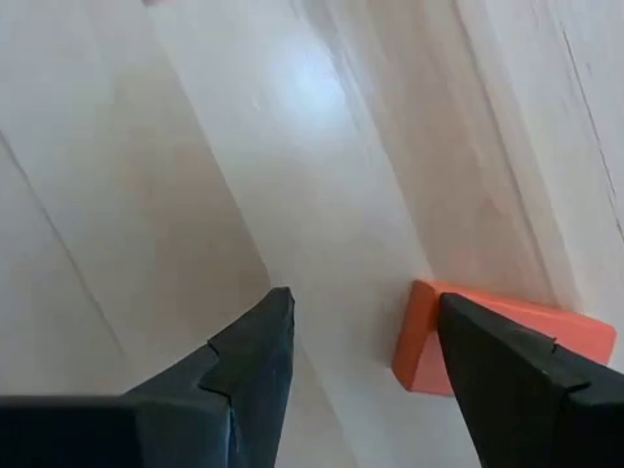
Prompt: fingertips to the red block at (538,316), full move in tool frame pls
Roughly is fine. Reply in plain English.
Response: I can touch the red block at (538,316) with my fingertips by moving 5 cm to the right, 1 cm down and 1 cm forward.

